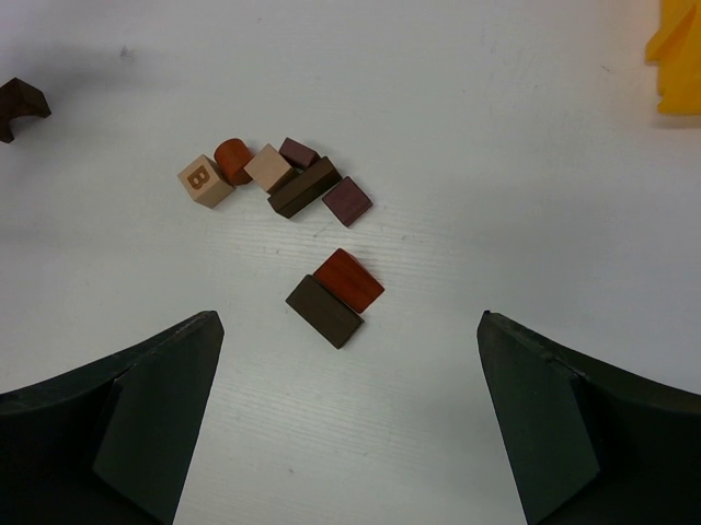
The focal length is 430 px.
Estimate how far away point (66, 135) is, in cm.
42.6
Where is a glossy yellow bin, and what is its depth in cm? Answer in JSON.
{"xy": [679, 56], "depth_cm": 28.6}
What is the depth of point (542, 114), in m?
0.337
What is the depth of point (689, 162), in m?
0.313
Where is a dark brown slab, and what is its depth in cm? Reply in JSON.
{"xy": [323, 312], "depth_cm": 34.3}
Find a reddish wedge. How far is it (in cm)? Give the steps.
Location: (348, 279)
Edges: (335, 295), (363, 267)
Size in the image = √((363 − 335)² + (295 − 267)²) = 40 px
Actual size ≈ 3.1 cm
Distance = focal length × actual size ÷ size in the image = 430 × 3.1 ÷ 40 = 33.3 cm
